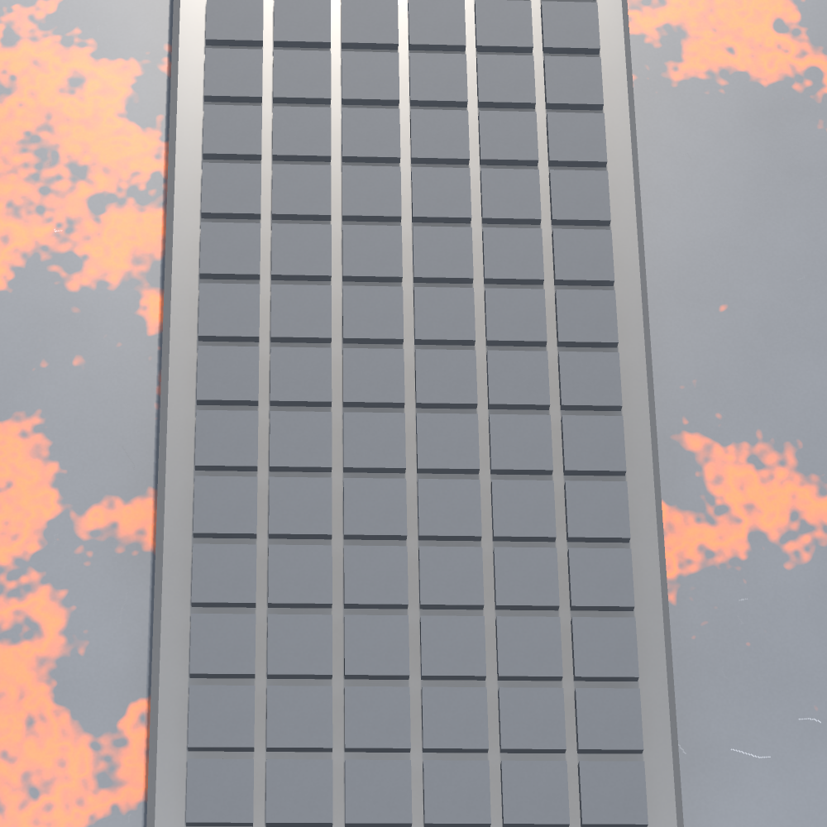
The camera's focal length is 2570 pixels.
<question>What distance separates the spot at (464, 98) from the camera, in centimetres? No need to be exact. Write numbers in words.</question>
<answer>seventy-one centimetres</answer>
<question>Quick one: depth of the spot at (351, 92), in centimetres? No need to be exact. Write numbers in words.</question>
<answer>seventy-one centimetres</answer>
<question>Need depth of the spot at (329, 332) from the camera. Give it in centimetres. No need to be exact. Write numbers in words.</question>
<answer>sixty-eight centimetres</answer>
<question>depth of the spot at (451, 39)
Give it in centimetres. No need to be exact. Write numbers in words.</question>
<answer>seventy-two centimetres</answer>
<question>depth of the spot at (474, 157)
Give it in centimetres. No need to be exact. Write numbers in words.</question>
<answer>seventy-one centimetres</answer>
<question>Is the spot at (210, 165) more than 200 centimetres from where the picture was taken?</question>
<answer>no</answer>
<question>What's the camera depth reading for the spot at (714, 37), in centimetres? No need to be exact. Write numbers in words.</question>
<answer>seventy-five centimetres</answer>
